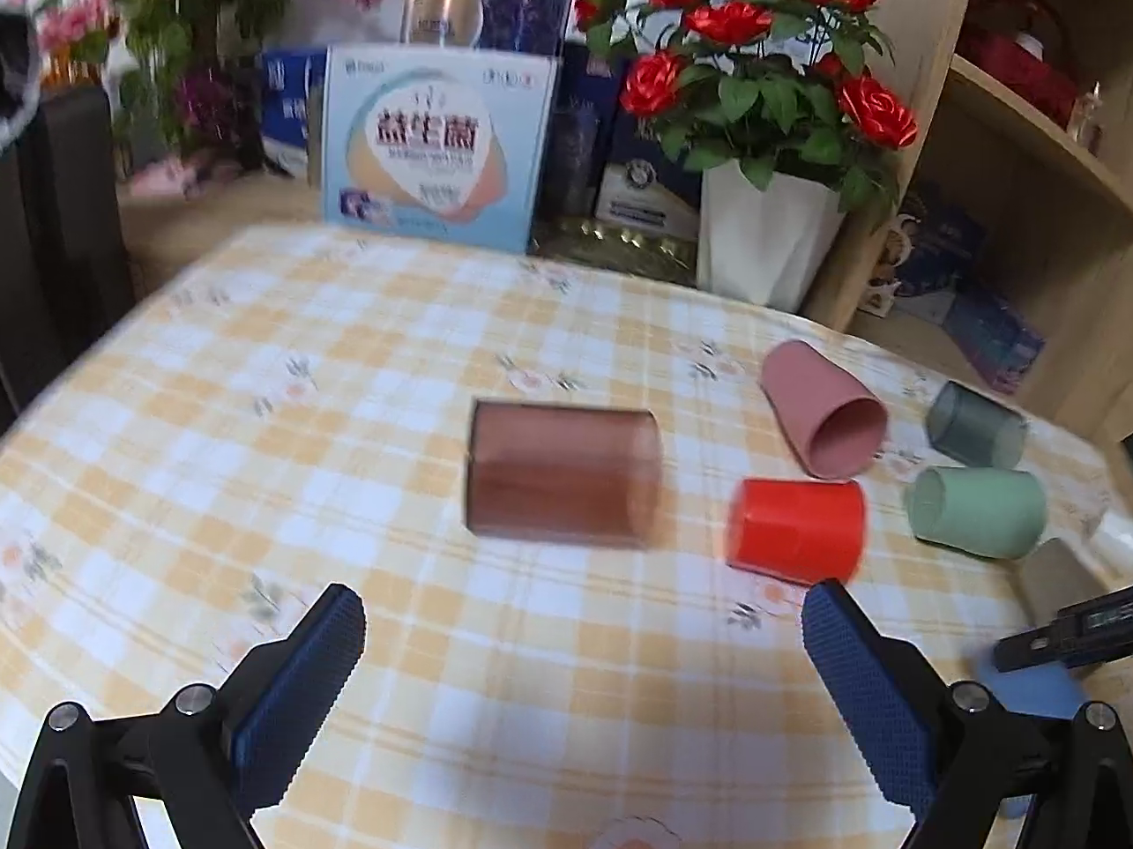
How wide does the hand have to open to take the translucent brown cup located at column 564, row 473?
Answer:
approximately 9.2 centimeters
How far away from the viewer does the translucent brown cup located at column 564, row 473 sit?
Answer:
approximately 25.0 centimeters
